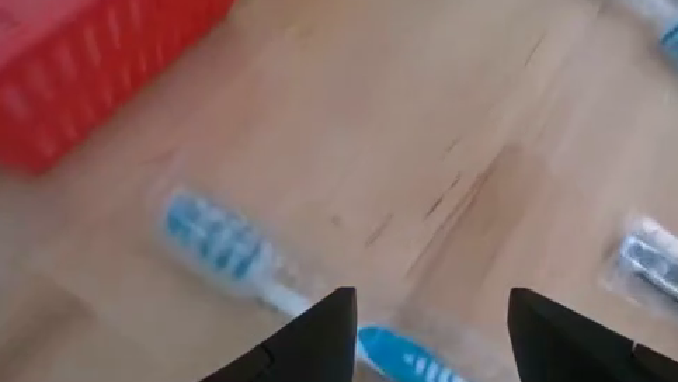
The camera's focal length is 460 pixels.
Distance from the claw tips to the white-and-blue plastic toothbrush at (214, 240) is estimated at 6cm.
The in-plane displacement between the gripper axis and the red basket at (58, 41) amounts to 8cm left and 6cm up.
